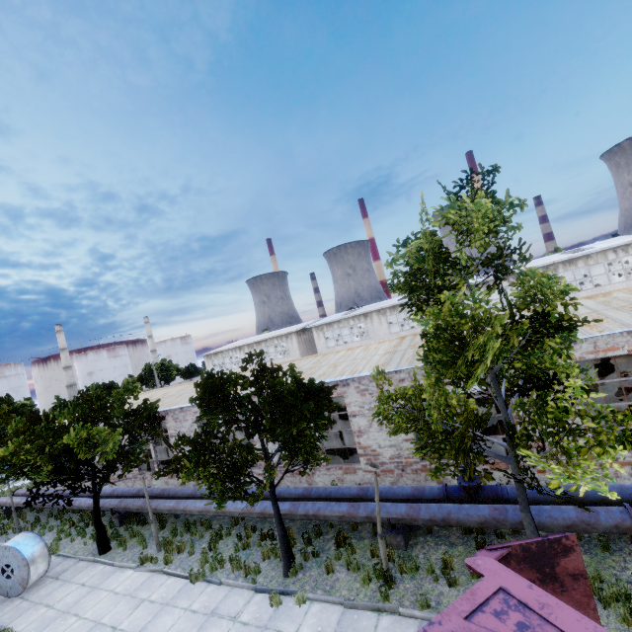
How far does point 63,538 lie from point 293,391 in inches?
679

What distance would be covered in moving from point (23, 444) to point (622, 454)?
18343mm

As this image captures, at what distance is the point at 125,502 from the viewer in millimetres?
16250

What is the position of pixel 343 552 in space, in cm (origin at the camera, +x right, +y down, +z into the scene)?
(90, 787, 1052)

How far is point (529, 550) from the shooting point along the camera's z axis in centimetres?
521

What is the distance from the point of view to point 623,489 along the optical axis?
8391 mm

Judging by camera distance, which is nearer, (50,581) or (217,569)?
(217,569)

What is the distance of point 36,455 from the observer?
43.9 feet

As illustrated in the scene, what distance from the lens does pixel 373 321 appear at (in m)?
36.1

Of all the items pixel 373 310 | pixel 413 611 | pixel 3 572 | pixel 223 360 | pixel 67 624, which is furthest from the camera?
pixel 223 360

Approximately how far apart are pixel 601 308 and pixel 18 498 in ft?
116

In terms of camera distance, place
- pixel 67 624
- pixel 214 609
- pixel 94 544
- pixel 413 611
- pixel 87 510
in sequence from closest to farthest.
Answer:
pixel 413 611
pixel 214 609
pixel 67 624
pixel 94 544
pixel 87 510

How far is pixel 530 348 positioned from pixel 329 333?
119 ft

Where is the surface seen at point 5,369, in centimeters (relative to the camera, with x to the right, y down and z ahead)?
(-6769, 1173, 6888)

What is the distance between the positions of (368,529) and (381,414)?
665 cm

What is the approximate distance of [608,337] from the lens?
32.8ft

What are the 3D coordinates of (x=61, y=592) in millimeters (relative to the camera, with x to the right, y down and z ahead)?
(-9845, 10686, 12234)

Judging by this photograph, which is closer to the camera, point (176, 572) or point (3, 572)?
point (176, 572)

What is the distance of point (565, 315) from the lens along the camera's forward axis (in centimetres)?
643

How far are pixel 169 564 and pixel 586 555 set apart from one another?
1376 centimetres

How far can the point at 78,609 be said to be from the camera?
11.0m

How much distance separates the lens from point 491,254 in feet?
22.8

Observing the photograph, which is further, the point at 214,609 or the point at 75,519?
the point at 75,519
